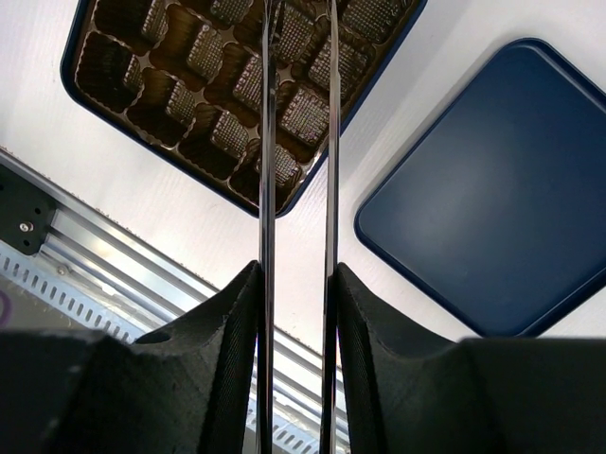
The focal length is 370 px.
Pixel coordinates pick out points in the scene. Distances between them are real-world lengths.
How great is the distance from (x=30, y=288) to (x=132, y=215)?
156 mm

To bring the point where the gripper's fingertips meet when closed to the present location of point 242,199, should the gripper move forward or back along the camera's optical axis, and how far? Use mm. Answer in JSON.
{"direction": "forward", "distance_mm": 108}

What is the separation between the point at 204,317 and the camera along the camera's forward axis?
8.8 cm

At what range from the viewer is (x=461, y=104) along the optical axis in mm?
264

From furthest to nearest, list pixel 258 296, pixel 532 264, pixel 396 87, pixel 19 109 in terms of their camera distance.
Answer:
pixel 19 109, pixel 532 264, pixel 396 87, pixel 258 296

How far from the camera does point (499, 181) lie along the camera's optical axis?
0.912ft

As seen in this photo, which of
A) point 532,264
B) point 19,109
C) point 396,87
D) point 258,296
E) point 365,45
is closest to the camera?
point 258,296

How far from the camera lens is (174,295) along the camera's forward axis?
361 mm

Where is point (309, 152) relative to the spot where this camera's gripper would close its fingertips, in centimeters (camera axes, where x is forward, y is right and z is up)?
(12.1, 0.6, 7.2)

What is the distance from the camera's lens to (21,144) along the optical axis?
333 millimetres

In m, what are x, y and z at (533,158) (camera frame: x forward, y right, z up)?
(0.269, 0.168, 0.050)

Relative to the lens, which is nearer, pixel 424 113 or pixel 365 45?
pixel 365 45

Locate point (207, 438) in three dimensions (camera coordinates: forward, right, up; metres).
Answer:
(0.070, -0.018, -0.040)

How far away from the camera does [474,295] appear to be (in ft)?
1.021

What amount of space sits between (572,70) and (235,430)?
0.295m

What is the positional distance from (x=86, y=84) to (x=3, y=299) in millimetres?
276

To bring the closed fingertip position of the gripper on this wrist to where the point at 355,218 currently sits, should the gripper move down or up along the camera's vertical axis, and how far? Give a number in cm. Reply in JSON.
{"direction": "up", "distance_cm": 2.5}

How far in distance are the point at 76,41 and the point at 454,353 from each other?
0.295 m

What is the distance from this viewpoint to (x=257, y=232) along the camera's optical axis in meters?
0.325

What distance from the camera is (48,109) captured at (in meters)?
0.317

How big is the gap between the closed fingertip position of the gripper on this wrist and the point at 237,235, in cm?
18.9

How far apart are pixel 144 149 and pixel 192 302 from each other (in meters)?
0.149

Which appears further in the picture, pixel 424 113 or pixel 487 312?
pixel 487 312

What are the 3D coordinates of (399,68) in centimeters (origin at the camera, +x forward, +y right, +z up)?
(26.4, 6.8, 11.3)

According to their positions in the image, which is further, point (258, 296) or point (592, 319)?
point (592, 319)

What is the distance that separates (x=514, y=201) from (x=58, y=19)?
384 mm

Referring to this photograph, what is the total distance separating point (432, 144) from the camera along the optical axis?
277 mm
